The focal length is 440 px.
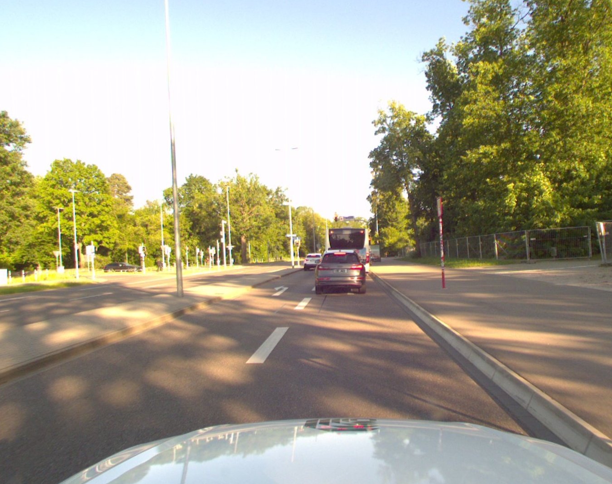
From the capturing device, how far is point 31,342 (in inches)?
303

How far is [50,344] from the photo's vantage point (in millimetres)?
7387

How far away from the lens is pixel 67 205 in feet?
272

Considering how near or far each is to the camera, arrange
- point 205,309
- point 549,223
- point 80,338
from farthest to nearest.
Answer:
point 549,223
point 205,309
point 80,338

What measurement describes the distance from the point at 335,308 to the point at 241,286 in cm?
842

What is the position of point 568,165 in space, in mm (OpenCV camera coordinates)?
(17540, -4963, 28171)

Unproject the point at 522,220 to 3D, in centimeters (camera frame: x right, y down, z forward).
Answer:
(1450, -141, 2833)

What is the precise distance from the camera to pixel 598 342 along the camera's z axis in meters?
5.63

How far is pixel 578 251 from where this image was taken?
26.5m

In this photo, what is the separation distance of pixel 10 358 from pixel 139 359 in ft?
5.51

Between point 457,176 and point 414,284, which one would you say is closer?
point 414,284

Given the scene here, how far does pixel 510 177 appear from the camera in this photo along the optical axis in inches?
1258

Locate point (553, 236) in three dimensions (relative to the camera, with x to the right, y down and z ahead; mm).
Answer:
(16322, -356, 27838)

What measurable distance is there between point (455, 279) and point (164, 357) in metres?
14.2

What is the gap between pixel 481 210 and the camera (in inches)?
1320

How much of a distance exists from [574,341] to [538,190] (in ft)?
89.6

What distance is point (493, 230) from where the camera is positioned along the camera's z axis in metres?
30.5

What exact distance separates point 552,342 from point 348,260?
33.4 ft

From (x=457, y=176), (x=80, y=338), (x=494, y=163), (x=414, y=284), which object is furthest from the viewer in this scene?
(x=457, y=176)

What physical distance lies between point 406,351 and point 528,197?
2707 cm

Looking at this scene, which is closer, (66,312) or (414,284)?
(66,312)

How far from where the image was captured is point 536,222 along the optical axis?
26.5 meters

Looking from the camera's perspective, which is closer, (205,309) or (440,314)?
(440,314)
